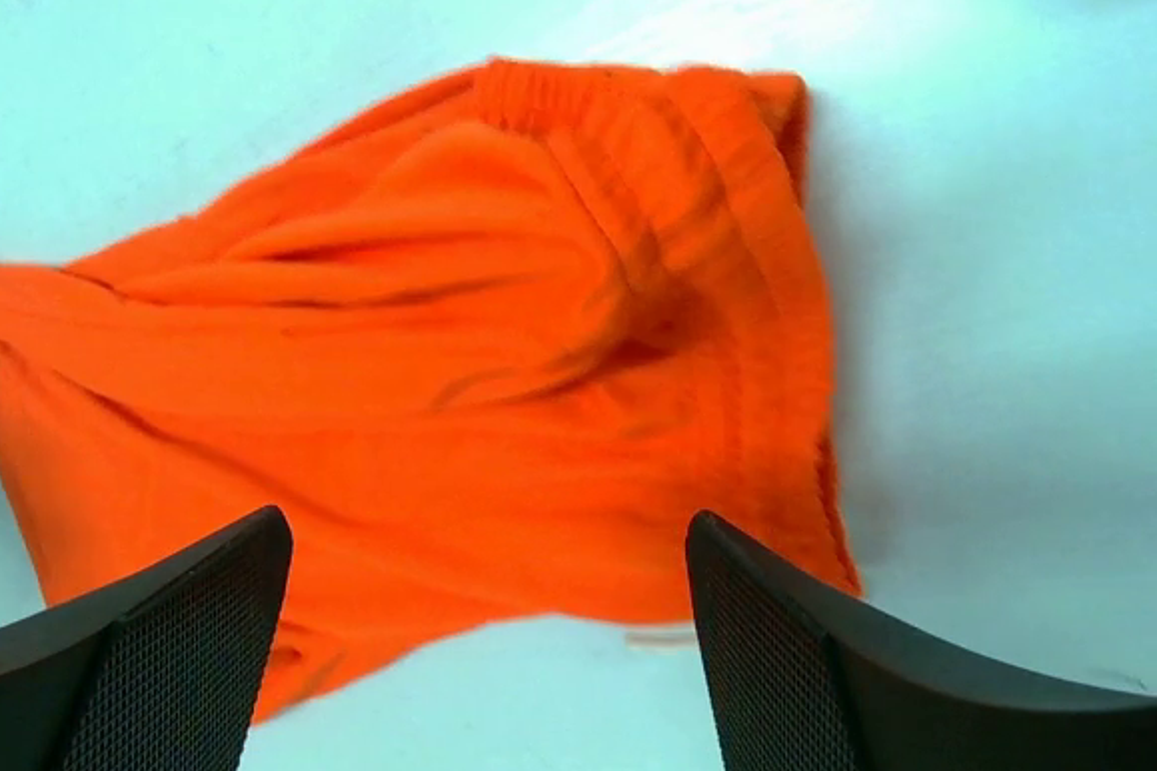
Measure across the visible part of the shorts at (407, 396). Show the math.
Real span: about 21.4 cm
Opposite edges: (349, 123), (458, 631)
Span in the image = sqrt((458 - 349)^2 + (631 - 123)^2) = 520 px
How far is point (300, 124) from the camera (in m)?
0.32
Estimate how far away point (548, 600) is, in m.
0.31
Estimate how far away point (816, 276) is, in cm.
21.1
